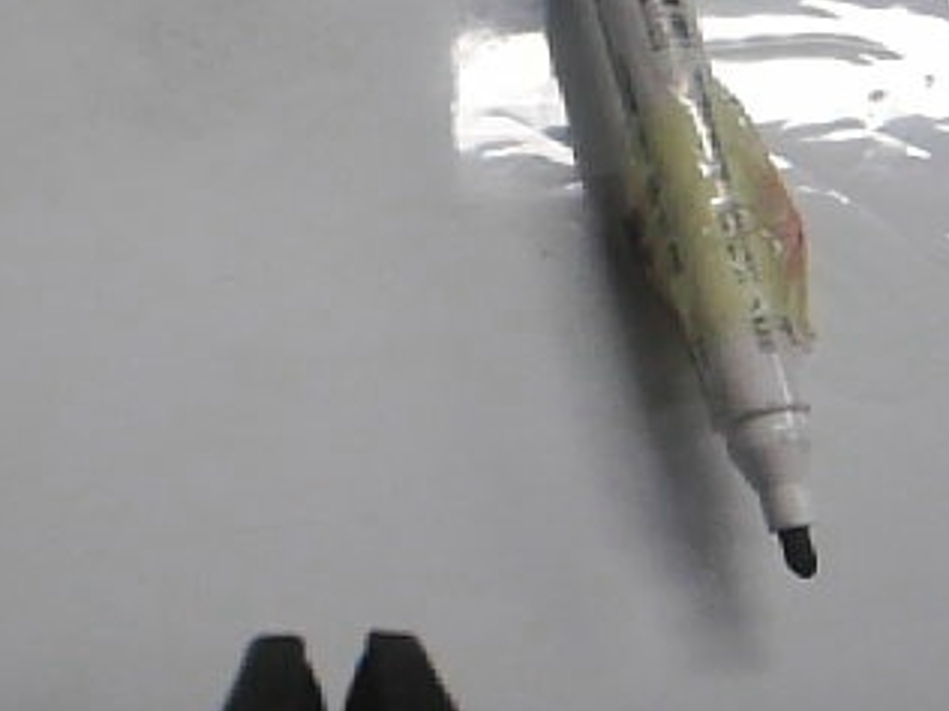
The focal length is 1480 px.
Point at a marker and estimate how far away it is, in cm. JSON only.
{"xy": [713, 229], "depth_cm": 24.4}
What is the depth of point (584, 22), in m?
0.285
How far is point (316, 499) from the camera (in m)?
0.254
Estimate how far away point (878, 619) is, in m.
0.248
